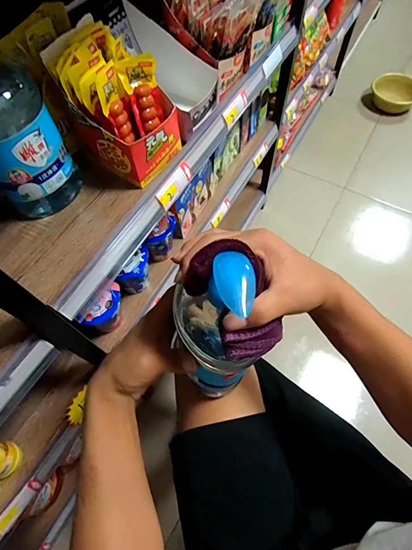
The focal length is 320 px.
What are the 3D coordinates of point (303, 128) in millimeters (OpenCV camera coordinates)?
(492, -734, 1598)

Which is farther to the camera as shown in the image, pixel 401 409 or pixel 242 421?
pixel 242 421

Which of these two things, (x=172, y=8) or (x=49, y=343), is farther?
(x=172, y=8)

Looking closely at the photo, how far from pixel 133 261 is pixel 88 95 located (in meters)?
0.317

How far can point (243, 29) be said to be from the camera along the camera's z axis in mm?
559

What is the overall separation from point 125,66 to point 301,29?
615mm

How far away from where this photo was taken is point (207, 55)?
1.887ft

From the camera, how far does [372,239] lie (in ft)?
5.101

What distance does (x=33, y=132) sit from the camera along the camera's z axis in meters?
0.422

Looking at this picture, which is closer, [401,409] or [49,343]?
[401,409]

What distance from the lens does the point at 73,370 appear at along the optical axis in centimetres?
64.7

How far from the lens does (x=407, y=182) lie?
1.634 m

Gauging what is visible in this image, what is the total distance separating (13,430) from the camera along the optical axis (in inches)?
24.37

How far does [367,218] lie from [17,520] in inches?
64.13

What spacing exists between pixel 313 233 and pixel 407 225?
0.414m

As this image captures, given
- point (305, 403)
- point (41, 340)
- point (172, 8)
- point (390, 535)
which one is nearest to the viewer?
point (390, 535)

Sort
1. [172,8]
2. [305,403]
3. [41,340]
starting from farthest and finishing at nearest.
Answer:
[172,8], [305,403], [41,340]

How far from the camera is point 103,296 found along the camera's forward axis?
2.048 feet

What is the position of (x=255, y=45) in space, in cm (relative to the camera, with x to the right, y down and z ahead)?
(10.2, -47.8, 66.4)

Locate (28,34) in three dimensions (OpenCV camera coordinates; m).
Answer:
(-0.251, -0.339, 0.450)

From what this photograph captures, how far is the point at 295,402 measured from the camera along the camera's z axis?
497 millimetres

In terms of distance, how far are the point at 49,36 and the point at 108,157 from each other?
18.4 cm

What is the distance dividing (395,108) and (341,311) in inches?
74.55
